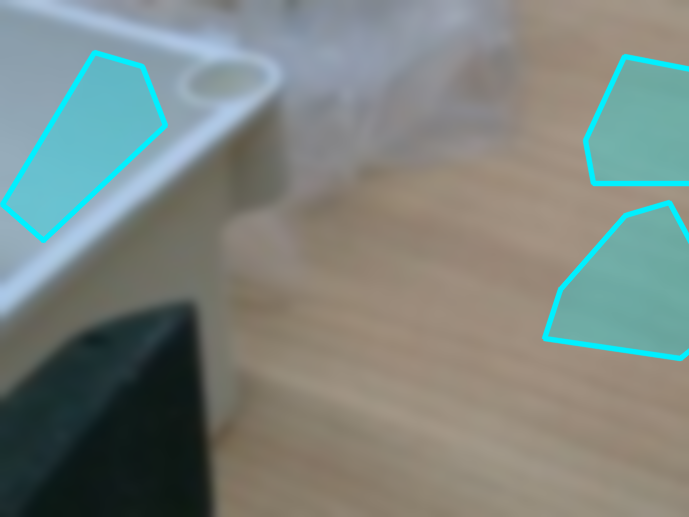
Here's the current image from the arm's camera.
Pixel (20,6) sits 22.3 cm from the camera.
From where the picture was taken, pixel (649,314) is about 25.3 cm away.
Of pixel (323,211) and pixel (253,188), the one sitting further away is pixel (323,211).
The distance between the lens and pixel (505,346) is 25.0 cm.
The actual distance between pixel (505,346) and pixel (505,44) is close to 11.4 cm.
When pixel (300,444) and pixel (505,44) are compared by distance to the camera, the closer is pixel (300,444).
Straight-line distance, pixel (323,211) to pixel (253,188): 10.0 cm.
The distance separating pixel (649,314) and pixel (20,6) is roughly 16.1 cm.
